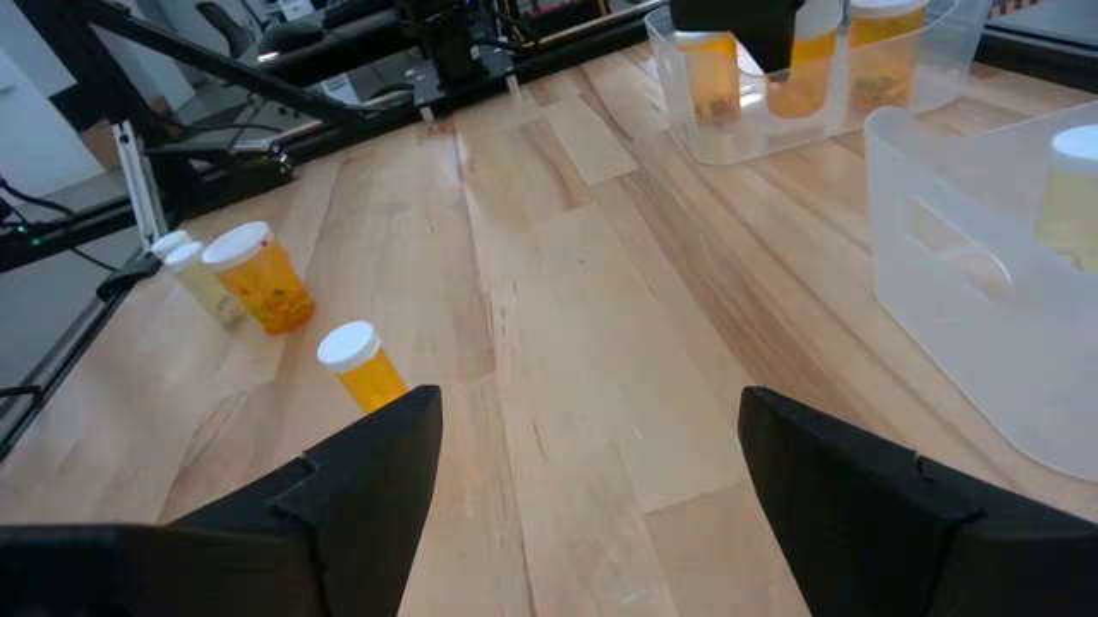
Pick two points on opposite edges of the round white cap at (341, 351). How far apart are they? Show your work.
Physical size: about 2.5 cm
Endpoints: (322, 364), (373, 330)
Size in pixels = sqrt((373 - 322)^2 + (364 - 330)^2) = 61 px
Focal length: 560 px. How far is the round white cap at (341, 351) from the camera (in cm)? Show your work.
Depth = focal length * physical size / size in pixels = 560 * 2.5 / 61 = 23.0 cm
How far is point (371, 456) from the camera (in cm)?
7.4
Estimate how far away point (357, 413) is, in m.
0.297
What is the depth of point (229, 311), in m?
0.410
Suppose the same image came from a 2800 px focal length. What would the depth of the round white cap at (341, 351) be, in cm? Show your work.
Depth = focal length * physical size / size in pixels = 2800 * 2.5 / 61 = 114.8 cm
